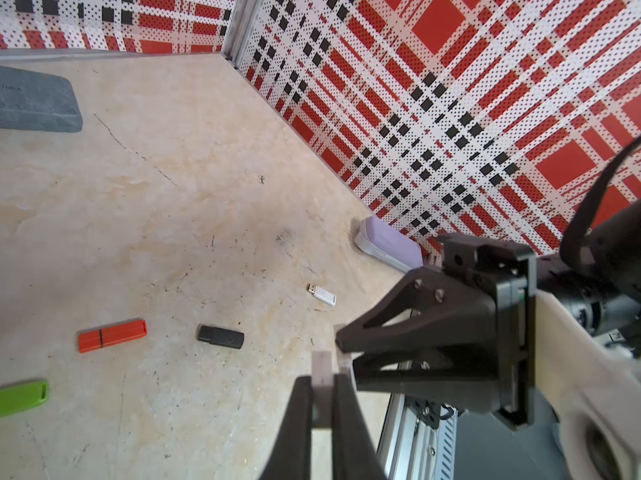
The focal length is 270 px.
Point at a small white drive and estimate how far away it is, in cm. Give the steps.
Location: (321, 294)
Edges: (307, 286), (335, 302)
Apparent size = √((335 − 307)² + (302 − 286)²) = 32 px
Actual size ≈ 5.6 cm
Depth = focal length × actual size ÷ apparent size = 270 × 5.6 ÷ 32 = 47.2 cm
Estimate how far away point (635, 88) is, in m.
0.450
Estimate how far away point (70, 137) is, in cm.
35.5
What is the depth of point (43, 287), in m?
0.269
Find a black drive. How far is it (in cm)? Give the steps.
Location: (220, 336)
Edges: (198, 333), (243, 340)
Apparent size = √((243 − 198)² + (340 − 333)²) = 46 px
Actual size ≈ 5.4 cm
Depth = focal length × actual size ÷ apparent size = 270 × 5.4 ÷ 46 = 31.7 cm
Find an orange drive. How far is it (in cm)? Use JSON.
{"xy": [111, 335], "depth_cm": 27.4}
